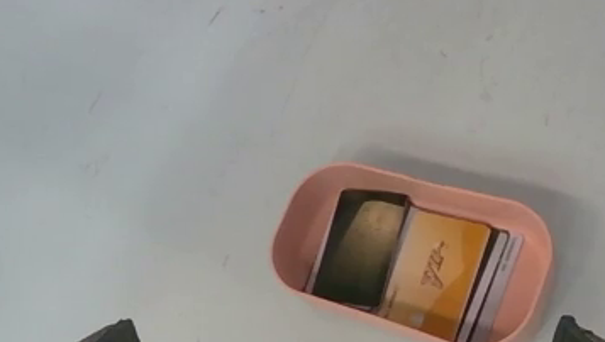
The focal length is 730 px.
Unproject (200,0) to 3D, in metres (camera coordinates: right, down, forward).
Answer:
(-0.095, -0.160, 0.727)

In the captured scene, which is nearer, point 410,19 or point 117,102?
point 410,19

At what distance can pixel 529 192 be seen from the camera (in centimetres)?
49.8

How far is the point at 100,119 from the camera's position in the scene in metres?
0.708

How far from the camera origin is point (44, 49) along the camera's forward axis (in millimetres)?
792

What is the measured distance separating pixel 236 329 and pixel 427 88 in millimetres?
236

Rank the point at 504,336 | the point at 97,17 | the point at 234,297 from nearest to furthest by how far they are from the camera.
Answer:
1. the point at 504,336
2. the point at 234,297
3. the point at 97,17

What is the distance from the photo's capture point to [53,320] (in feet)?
2.037

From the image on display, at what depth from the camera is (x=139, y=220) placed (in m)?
0.631

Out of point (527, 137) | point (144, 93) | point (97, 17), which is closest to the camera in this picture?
point (527, 137)

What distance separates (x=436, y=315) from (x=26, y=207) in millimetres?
415

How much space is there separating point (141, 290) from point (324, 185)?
180mm

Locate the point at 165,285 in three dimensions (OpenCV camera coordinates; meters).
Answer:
(-0.109, 0.093, 0.588)

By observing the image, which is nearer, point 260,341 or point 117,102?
point 260,341

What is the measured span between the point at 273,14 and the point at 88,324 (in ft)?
1.030

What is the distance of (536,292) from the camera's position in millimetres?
446

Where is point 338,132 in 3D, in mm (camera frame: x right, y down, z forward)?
(29, -29, 588)

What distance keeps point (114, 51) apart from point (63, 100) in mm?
69

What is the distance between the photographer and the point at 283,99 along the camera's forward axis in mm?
627

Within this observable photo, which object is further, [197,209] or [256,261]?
[197,209]

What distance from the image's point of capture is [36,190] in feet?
2.299

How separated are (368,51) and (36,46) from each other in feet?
1.249

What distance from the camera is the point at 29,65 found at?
2.594ft
